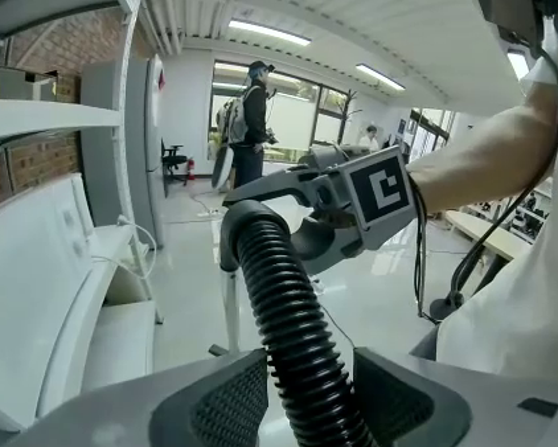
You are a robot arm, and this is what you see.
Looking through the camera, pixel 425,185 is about 0.17 meters away.
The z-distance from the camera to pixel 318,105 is 4.88 meters.
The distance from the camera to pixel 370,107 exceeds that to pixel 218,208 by 2.38 meters.
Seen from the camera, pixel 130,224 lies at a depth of 0.74 meters.
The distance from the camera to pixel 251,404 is 0.07 meters.
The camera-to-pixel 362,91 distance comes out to 4.83 meters.
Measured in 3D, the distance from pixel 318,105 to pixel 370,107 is 1.61 meters.
